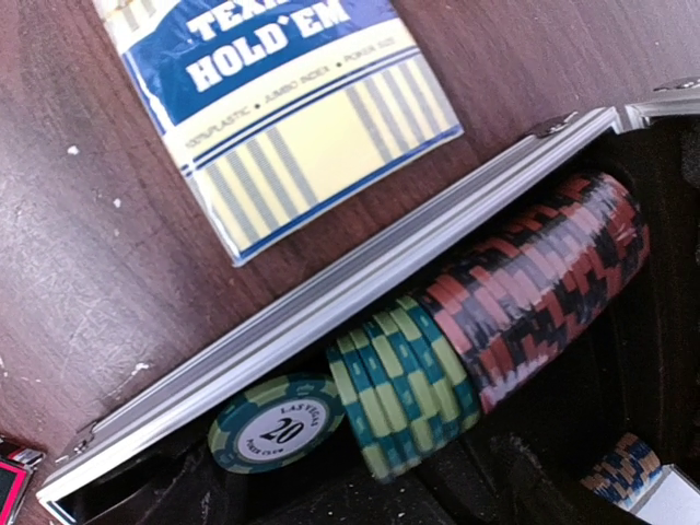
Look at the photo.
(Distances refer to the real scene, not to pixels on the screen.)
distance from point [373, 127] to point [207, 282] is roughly 6.1 cm
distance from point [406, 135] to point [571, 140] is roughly 4.8 cm
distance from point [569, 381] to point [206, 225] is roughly 15.2 cm
